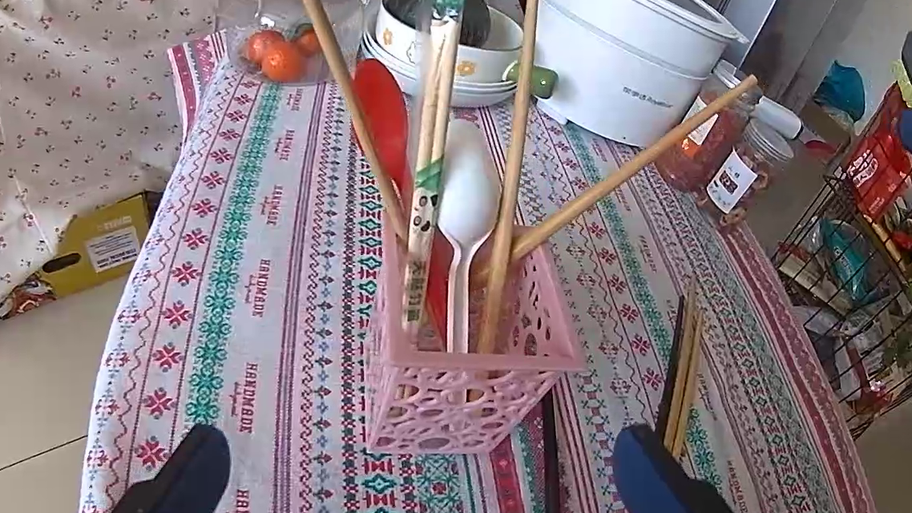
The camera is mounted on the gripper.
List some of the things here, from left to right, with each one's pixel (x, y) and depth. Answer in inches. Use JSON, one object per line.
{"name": "orange fruit", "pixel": [258, 43], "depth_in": 15.6}
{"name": "orange fruit", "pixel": [283, 62], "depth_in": 15.9}
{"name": "red spoon", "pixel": [381, 99], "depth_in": 6.8}
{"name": "pink plastic basket", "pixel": [425, 401], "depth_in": 7.8}
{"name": "wooden chopstick", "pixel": [437, 88], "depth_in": 6.5}
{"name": "white bowl", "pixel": [464, 94], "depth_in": 16.9}
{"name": "white plastic spoon", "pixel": [468, 209], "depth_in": 7.7}
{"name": "wooden chopstick", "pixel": [530, 240], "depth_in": 8.3}
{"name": "glass jar", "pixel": [688, 165], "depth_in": 17.9}
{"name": "glass jar", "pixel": [761, 152], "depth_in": 14.8}

